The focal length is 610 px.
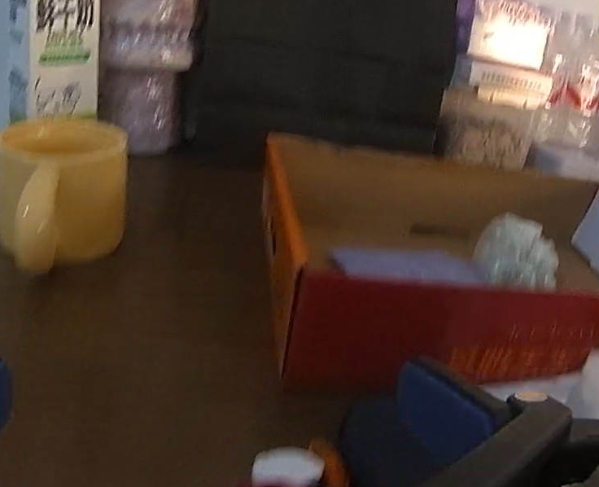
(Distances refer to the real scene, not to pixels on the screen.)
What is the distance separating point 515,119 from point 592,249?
190mm

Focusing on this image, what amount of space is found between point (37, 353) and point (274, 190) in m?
0.187

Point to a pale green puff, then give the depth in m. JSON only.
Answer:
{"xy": [517, 247], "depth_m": 0.418}

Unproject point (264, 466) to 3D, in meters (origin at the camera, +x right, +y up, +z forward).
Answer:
(-0.013, -0.096, 0.250)

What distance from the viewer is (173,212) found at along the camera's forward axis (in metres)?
0.509

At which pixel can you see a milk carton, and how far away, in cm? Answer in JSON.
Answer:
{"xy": [57, 36], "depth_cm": 51.0}

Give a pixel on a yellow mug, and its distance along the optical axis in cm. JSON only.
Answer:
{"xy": [57, 199], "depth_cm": 36.9}

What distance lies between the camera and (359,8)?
0.590 meters

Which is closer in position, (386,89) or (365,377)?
(365,377)

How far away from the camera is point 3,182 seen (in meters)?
0.371

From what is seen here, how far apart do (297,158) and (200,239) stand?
0.348 ft

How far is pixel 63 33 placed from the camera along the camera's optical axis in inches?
20.18

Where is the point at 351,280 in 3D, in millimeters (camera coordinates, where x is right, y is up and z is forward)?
(25, -18, 293)

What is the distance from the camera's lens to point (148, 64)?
1.915ft

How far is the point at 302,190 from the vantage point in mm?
515

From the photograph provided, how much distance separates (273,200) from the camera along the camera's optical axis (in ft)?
1.329

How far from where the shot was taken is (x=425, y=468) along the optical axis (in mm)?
242

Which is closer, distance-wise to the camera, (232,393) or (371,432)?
(371,432)

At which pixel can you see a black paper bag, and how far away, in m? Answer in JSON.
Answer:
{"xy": [334, 3], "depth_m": 0.586}

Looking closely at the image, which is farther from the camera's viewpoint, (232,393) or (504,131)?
(504,131)

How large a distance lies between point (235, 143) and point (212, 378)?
364mm
